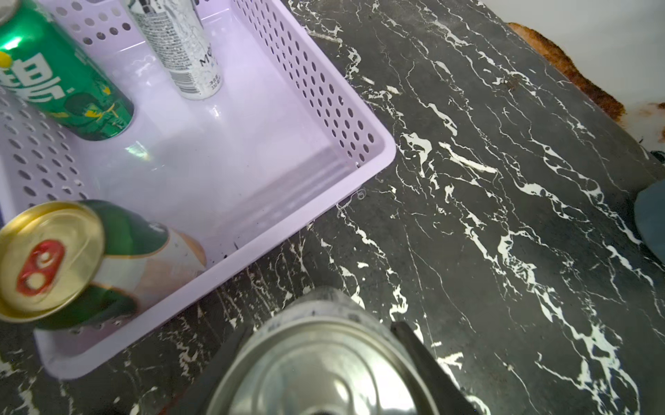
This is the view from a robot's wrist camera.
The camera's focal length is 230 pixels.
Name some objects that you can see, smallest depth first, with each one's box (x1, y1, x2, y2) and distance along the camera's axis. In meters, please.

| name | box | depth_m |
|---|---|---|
| green and gold can | [0, 200, 206, 330] | 0.111 |
| white can | [125, 0, 222, 100] | 0.205 |
| purple plastic basket | [0, 0, 396, 379] | 0.254 |

